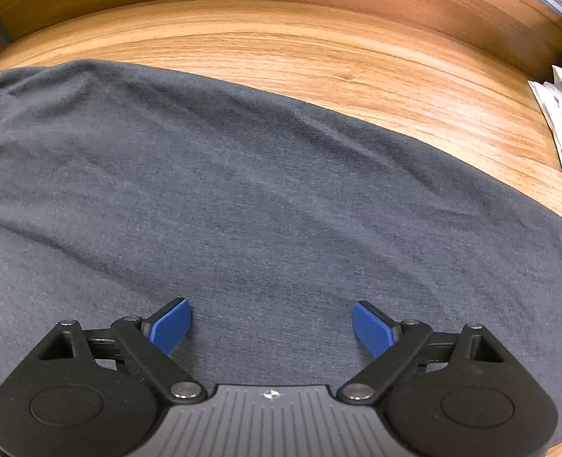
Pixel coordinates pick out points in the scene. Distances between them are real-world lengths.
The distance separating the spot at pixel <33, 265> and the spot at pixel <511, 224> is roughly 33.1 cm.
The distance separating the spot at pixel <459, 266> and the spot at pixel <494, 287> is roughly 3.3 cm.
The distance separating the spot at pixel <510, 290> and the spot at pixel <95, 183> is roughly 28.3 cm.
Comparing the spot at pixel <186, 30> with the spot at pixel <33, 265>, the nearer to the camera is the spot at pixel <33, 265>.
